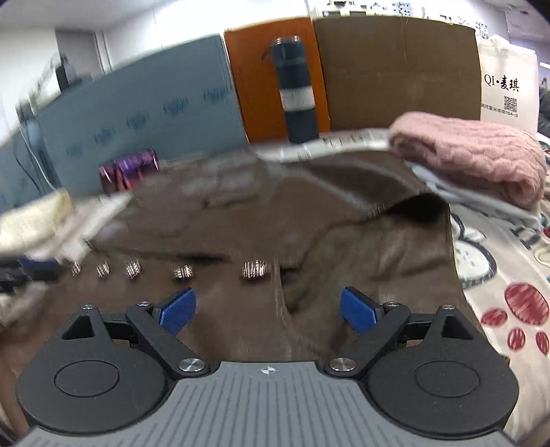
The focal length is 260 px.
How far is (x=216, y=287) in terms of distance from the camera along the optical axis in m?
0.20

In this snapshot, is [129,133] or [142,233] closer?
[142,233]

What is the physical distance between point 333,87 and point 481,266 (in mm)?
492

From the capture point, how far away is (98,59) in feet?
8.68

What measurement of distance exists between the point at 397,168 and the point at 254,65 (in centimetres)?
41.5

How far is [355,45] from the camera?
0.43 metres

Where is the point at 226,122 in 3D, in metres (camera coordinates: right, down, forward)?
(-0.098, -0.237, 0.522)

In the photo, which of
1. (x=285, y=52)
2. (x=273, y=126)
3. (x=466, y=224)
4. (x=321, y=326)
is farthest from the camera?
(x=273, y=126)

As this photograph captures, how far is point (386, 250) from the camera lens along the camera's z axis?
19.7 cm

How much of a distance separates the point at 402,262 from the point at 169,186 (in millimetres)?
343

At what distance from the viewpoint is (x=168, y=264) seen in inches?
9.59

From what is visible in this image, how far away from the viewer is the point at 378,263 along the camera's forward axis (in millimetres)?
188

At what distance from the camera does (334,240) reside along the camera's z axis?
220 mm

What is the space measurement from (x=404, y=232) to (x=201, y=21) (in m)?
4.04

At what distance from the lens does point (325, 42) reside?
0.44m

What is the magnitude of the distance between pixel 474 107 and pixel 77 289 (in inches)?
33.86

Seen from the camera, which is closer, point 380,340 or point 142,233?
point 380,340

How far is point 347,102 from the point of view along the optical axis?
1.689ft

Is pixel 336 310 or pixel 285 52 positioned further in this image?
pixel 285 52

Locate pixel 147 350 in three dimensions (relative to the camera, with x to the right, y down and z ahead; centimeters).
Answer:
(-3.8, 3.6, 6.6)

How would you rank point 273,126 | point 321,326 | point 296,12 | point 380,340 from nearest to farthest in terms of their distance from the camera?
point 380,340 → point 321,326 → point 273,126 → point 296,12

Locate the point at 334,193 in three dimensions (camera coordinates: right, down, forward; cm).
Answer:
(6.8, -4.0, 27.0)

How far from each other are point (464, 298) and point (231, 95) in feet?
1.75
